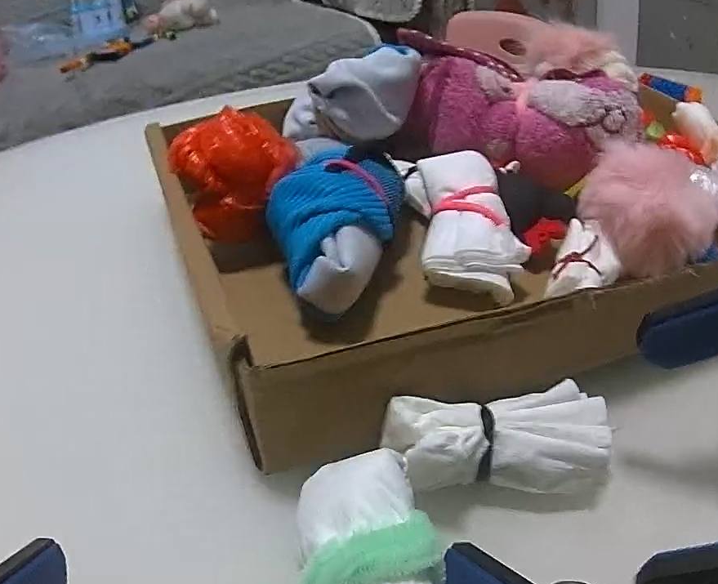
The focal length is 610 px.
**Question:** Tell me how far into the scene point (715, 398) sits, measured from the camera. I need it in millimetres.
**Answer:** Its depth is about 206mm.

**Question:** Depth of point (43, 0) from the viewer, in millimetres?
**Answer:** Its depth is about 1334mm.

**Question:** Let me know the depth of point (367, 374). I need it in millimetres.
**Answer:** It's 165mm away.

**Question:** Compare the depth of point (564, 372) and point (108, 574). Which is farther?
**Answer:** My answer is point (564, 372).

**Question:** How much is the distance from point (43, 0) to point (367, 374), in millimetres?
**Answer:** I get 1632mm.

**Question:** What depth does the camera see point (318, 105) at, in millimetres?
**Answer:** Depth: 312mm.

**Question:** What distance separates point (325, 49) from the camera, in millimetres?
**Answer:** I'd estimate 1138mm.

